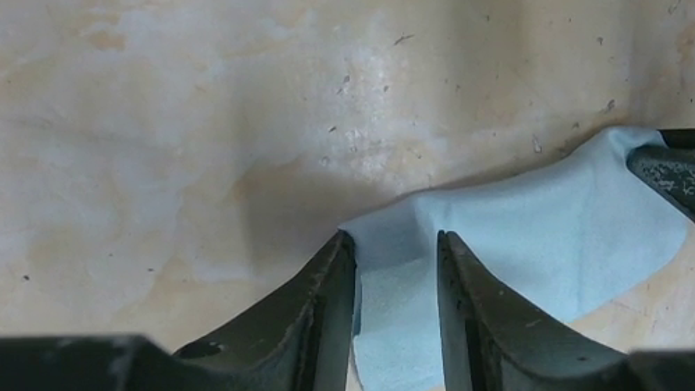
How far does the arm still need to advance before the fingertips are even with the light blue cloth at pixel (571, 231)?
The fingertips would draw level with the light blue cloth at pixel (571, 231) after a forward move of 0.022 m.
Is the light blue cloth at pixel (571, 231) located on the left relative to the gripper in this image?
No.
